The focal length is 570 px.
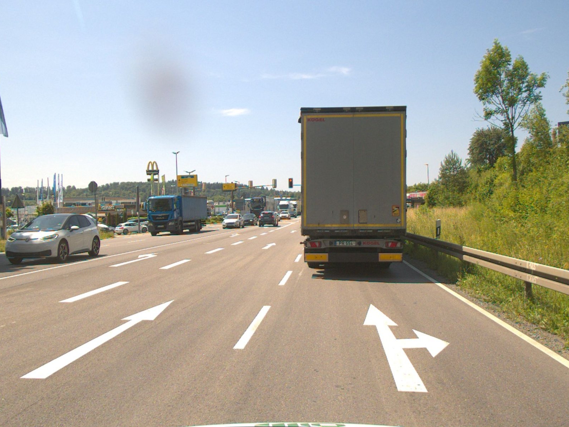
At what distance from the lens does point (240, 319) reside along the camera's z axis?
27.6 ft

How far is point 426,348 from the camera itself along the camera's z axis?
6.60m

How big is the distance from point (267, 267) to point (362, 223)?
13.5ft

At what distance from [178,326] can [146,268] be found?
9017 millimetres

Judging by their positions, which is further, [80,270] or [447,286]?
[80,270]

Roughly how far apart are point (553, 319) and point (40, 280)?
10906mm

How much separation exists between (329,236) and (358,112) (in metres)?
3.94

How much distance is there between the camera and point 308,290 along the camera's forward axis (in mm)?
11752

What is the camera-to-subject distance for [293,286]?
1330 centimetres

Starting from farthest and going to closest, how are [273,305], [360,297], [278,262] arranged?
[278,262] → [360,297] → [273,305]

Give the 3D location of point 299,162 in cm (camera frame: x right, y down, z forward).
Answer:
(35, -116, 1355)

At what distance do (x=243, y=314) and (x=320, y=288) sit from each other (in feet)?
11.3

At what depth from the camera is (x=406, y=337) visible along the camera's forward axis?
23.8 feet

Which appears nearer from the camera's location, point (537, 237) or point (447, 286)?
point (447, 286)

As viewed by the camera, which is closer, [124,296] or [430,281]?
[124,296]

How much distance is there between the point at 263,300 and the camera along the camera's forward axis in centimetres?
1041

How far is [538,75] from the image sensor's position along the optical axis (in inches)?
1181

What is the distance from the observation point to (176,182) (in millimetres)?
69763

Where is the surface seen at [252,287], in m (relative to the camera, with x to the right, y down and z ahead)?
(-0.67, 1.48, 12.05)

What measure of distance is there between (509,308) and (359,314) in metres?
2.67

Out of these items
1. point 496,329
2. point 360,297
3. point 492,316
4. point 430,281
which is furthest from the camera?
point 430,281

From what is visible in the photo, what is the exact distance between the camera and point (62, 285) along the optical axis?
486 inches

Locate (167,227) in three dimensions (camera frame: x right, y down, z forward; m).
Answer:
(-9.42, 1.07, 45.85)
